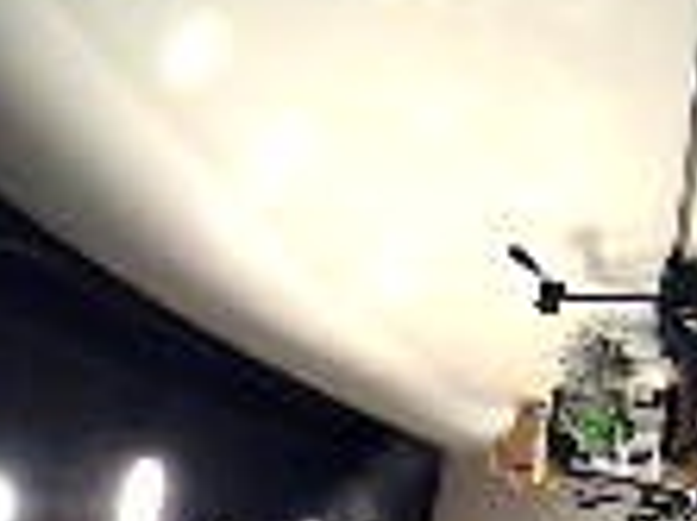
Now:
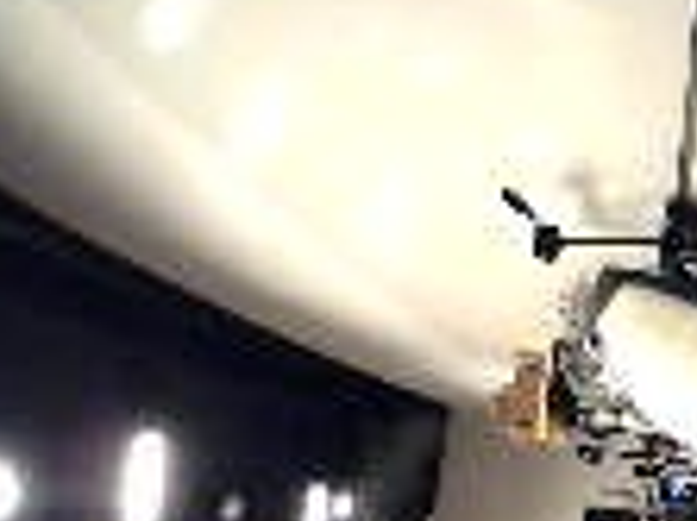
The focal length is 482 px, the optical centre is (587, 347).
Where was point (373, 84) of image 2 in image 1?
[390, 142]
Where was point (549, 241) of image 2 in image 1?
[554, 296]
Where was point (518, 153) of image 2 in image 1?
[520, 207]
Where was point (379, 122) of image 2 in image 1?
[394, 177]
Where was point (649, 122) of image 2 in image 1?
[649, 175]
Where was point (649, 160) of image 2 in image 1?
[651, 218]
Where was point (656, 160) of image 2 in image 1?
[656, 216]
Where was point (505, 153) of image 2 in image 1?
[508, 207]
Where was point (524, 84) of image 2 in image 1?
[533, 150]
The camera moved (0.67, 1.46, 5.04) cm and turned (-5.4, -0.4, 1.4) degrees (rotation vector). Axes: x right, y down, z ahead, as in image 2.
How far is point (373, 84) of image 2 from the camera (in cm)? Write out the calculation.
Match in image 1: (390, 142)
Lens distortion: too large to triangulate
Depth ~ 88.5 cm
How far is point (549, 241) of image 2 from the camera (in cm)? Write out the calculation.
Match in image 1: (554, 296)
Lens distortion: small
Corrected for the turn = (554, 296) rotated by (5.4, 0.4, -1.4) degrees = (555, 250)
Parallax in y = 250 - 241 = 9 px, too small to triangulate
Depth ~ 120.9 cm
